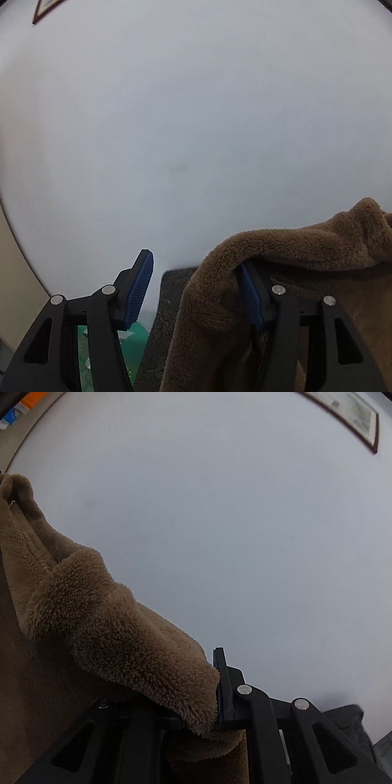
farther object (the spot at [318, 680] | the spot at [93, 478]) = the spot at [318, 680]
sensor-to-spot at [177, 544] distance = 0.476 metres
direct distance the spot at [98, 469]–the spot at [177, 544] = 0.365 metres
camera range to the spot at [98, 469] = 0.436 metres
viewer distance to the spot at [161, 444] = 0.430 metres
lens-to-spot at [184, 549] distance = 0.478 metres
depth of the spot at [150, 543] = 0.475 metres
